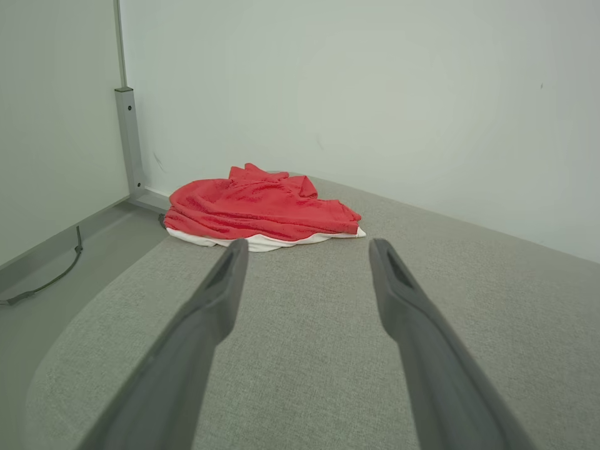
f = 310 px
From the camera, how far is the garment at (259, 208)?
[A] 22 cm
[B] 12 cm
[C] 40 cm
[C] 40 cm
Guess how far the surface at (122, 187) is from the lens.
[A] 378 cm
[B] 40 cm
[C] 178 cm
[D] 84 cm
[D] 84 cm
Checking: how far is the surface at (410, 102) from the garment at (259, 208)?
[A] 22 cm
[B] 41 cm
[B] 41 cm
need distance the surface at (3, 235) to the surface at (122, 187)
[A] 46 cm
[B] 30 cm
[B] 30 cm
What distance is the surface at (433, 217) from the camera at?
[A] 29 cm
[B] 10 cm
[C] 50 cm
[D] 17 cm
[C] 50 cm
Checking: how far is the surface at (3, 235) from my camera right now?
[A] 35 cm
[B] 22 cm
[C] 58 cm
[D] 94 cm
[C] 58 cm
